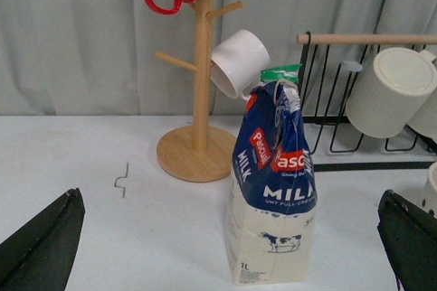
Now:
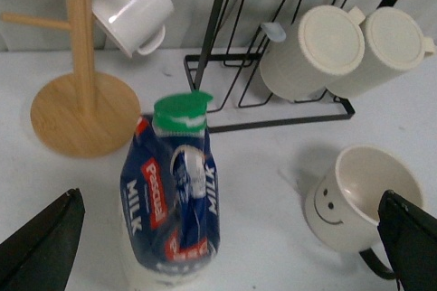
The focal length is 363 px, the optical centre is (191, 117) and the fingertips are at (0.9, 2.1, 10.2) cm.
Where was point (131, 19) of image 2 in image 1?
[239, 64]
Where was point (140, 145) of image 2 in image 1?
[249, 120]
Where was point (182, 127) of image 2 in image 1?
[281, 76]
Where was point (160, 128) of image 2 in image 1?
[265, 79]
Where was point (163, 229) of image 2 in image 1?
[268, 162]
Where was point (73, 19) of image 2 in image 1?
[198, 62]
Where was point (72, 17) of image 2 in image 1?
[198, 61]
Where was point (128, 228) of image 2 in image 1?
[238, 182]
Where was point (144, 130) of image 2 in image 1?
[251, 106]
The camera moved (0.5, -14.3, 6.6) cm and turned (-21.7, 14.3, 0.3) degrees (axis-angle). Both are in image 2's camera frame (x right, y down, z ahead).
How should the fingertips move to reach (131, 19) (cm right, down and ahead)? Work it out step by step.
In image 1: (239, 64)
Lens distortion: small
With the camera's turn undone = (239, 64) rotated by (21.7, -14.3, -0.3) degrees = (146, -93)
Shift in y = -93 - 19 = -112 px
Pixels from centre = -93 - 117 = -210 px
Depth = (focal length · move down - pixels from centre · move ahead) / shift = (363 · (-14.3) - (-210) · 6.6) / (-112) = (-5190.9 - (-1386)) / (-112) = -3804.9 / (-112) = 34.0 cm
Right of the camera = (x - centre x) · depth / focal length = (131 - 191) · 34.0 / 363 = -5.6 cm
Down from the camera = (y - centre y) · depth / focal length = (19 - 117) · 34.0 / 363 = -9.2 cm
Offset = (right, down, depth) - fingertips = (-5.6, -9.2, 34.0) - (0.9, 2.1, 10.2) = (-6.5, -11.3, 23.8) cm
Between the fingers? no
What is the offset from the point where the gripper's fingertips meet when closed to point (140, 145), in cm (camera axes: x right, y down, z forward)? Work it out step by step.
In image 1: (249, 120)
Lens distortion: small
With the camera's turn undone = (249, 120) rotated by (21.7, -14.3, -0.3) degrees = (157, -24)
Shift in y = -24 - 145 = -169 px
Pixels from centre = -24 - 117 = -141 px
Depth = (focal length · move down - pixels from centre · move ahead) / shift = (363 · (-14.3) - (-141) · 6.6) / (-169) = (-5190.9 - (-930.6)) / (-169) = -4260.3 / (-169) = 25.2 cm
Right of the camera = (x - centre x) · depth / focal length = (140 - 191) · 25.2 / 363 = -3.5 cm
Down from the camera = (y - centre y) · depth / focal length = (145 - 117) · 25.2 / 363 = 1.9 cm
Offset = (right, down, depth) - fingertips = (-3.5, 1.9, 25.2) - (0.9, 2.1, 10.2) = (-4.4, -0.2, 15.0) cm
Between the fingers? no
